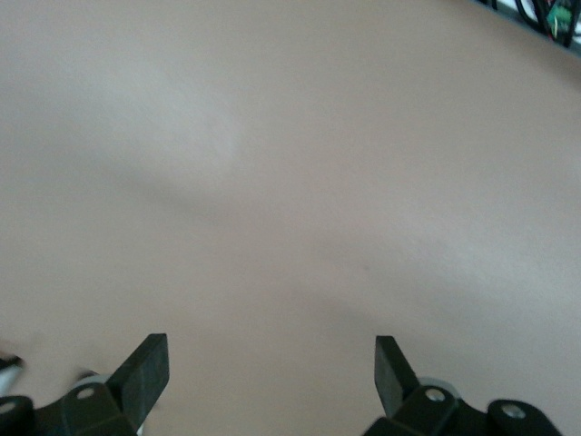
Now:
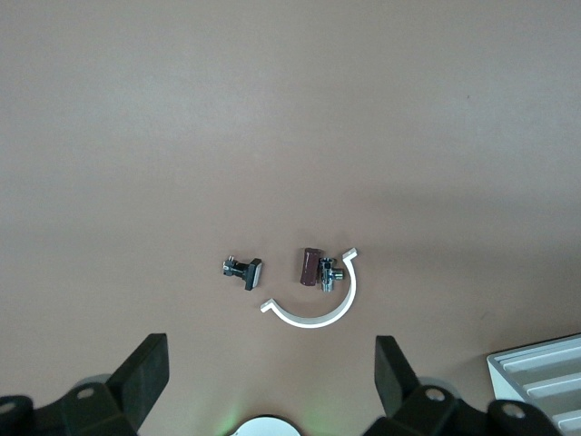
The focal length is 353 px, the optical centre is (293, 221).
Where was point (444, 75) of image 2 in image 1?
[346, 228]
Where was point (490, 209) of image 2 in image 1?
[346, 419]
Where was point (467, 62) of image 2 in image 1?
[380, 224]
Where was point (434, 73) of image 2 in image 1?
[334, 219]
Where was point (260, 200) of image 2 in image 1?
[50, 282]
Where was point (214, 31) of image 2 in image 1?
[74, 44]
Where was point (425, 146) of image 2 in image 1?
[290, 306]
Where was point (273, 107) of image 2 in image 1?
[113, 173]
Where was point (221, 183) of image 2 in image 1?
[6, 238]
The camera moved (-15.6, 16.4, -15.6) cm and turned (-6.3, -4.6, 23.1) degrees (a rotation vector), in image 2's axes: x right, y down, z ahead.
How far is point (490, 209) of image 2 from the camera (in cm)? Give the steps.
In image 1: (346, 419)
Lens distortion: small
Corrected for the turn = (346, 419) rotated by (6.3, 4.6, -23.1) degrees = (436, 335)
Shift in y = 335 - 209 = 126 px
Pixels from centre = 335 - 221 = 114 px
Depth = (focal length * move down - pixels from centre * move ahead) / shift = (353 * 16.4 - 114 * (-15.6)) / 126 = (5789.2 - (-1778.4)) / 126 = 7567.6 / 126 = 60.1 cm
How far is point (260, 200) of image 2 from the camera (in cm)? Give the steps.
In image 1: (50, 282)
Lens distortion: small
Corrected for the turn = (50, 282) rotated by (6.3, 4.6, -23.1) degrees = (127, 320)
Shift in x = 127 - 260 = -133 px
Pixels from centre = 127 - 293 = -166 px
Depth = (focal length * move right - pixels from centre * move ahead) / shift = (353 * (-15.6) - (-166) * (-15.6)) / (-133) = (-5506.8 - 2589.6) / (-133) = -8096.4 / (-133) = 60.9 cm
